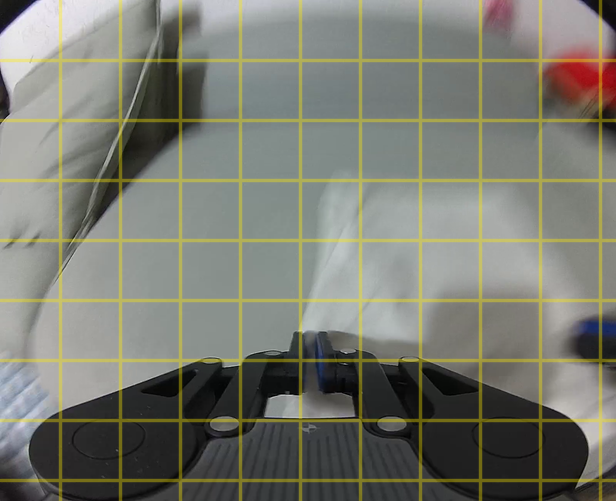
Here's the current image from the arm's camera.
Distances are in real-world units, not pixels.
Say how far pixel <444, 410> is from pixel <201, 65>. The 3D distance between pixel <444, 410> and pixel <201, 65> comes to 67.8 cm.
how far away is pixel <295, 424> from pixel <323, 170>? In the real scene, pixel <323, 170> and pixel <295, 424> are separated by 34.9 cm, point to point.
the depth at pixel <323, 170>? Pixel <323, 170> appears at a camera distance of 36.6 cm.
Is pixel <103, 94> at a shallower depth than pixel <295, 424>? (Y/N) N
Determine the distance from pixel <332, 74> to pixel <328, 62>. Measured point to point, pixel <332, 74> and pixel <328, 62> are 2.9 cm apart.
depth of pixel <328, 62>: Relative to the camera, pixel <328, 62> sits at a depth of 45.0 cm.
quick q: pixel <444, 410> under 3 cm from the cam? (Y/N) N
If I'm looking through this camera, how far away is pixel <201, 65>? Pixel <201, 65> is at a depth of 46.1 cm.
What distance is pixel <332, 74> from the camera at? Measured from the camera, pixel <332, 74> is 46.9 cm away.
